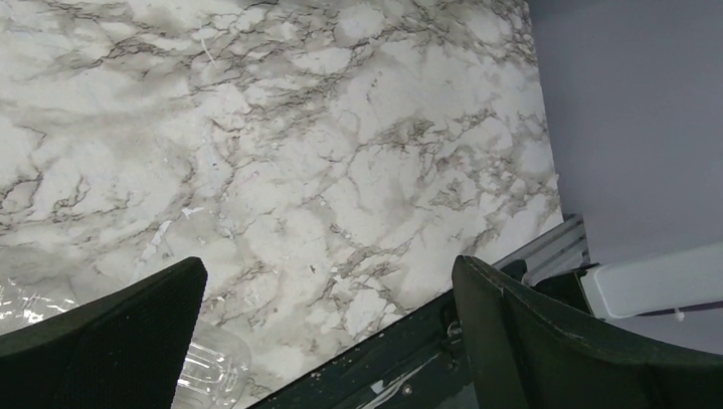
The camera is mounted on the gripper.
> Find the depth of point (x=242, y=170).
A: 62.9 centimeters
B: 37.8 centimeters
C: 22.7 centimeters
B
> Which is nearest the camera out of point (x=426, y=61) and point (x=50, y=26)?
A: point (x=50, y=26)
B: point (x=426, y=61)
A
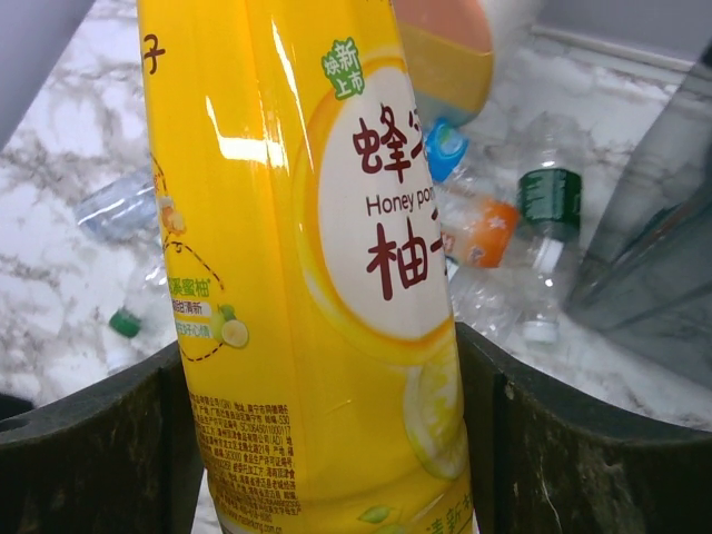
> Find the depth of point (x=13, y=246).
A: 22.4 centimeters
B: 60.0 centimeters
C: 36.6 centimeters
B
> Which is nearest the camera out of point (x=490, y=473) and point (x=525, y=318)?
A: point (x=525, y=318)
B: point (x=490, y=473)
B
